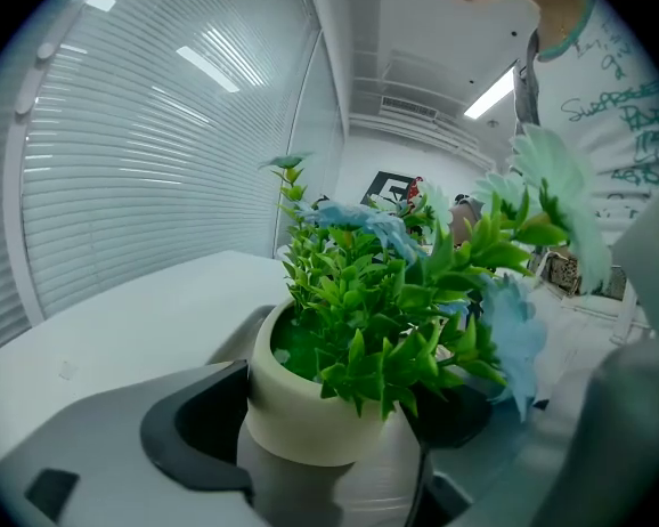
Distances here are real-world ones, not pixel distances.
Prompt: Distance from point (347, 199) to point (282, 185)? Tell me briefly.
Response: Straight line: 2.28 meters.

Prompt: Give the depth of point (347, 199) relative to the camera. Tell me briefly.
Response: I'd say 3.09 meters.

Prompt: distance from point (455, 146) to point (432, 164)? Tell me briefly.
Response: approx 0.56 meters

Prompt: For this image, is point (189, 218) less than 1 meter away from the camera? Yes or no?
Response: yes

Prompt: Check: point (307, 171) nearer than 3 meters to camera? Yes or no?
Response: yes

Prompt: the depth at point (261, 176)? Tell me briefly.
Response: I'd estimate 0.80 meters.

